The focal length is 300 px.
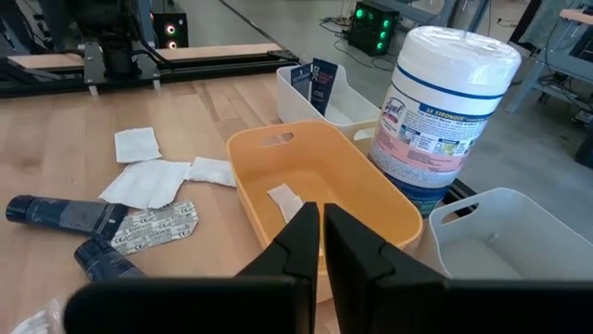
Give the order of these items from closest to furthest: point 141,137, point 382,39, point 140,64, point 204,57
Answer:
1. point 141,137
2. point 140,64
3. point 204,57
4. point 382,39

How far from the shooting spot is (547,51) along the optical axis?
8.164 ft

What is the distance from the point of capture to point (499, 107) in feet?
8.782

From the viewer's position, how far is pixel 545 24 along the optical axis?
3.454 m

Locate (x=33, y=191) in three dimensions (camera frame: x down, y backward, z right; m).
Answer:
(0.032, -0.354, -0.310)

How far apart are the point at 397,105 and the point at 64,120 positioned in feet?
1.622

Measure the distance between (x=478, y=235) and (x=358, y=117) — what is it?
268 millimetres

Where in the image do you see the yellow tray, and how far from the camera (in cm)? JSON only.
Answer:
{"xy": [407, 218], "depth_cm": 29.2}

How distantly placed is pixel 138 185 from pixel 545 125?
312.5cm

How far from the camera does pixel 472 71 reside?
0.835ft

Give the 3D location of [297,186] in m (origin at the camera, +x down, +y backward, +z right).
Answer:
(0.029, -0.406, 0.003)

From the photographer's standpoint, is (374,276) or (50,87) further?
(50,87)

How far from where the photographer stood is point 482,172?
188.7 centimetres

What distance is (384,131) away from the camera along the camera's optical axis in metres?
0.331

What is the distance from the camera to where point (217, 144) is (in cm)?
46.5

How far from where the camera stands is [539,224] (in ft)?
1.014

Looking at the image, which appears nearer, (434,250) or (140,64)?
(434,250)

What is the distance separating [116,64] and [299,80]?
33.9 cm
